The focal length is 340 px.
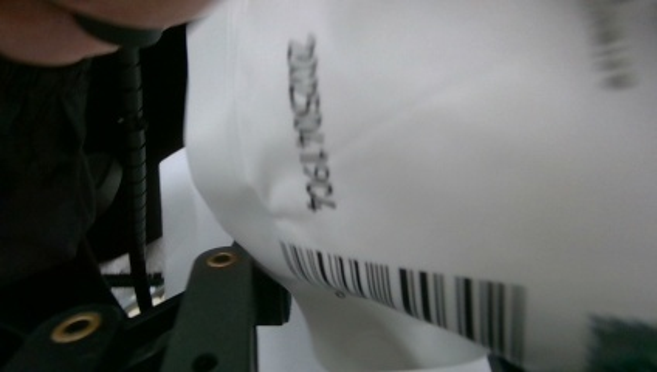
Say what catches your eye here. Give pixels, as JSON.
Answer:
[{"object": "white pouch", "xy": [434, 169]}]

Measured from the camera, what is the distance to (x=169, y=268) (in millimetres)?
253

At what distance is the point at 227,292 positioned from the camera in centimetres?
7.8

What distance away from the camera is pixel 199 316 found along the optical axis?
7.0 cm

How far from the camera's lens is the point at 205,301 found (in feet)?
0.247

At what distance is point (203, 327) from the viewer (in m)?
0.067

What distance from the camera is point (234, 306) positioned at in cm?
7.4

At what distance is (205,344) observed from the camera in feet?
0.207

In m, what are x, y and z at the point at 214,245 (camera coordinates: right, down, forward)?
(-0.084, 0.045, 0.249)

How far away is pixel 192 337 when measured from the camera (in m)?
0.065
